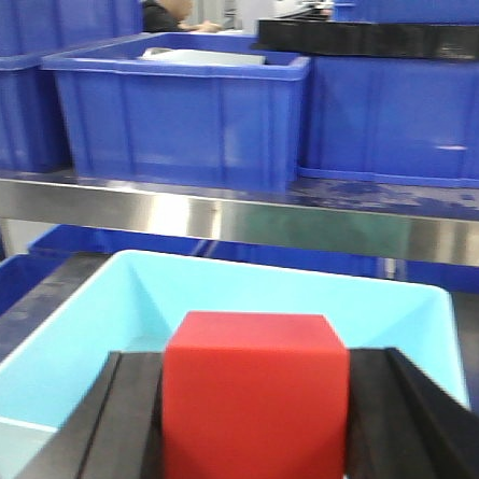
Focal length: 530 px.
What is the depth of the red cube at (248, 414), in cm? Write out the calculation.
Actual size ≈ 3.4 cm
Opposite edges: (163, 414), (346, 414)
Size in the image = 346 - 163 = 183 px
Distance from the camera = focal length · actual size / size in the image = 530 · 3.4 / 183 = 9.8 cm
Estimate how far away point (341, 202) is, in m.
0.676
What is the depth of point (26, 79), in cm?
72.9
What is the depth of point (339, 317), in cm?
50.8
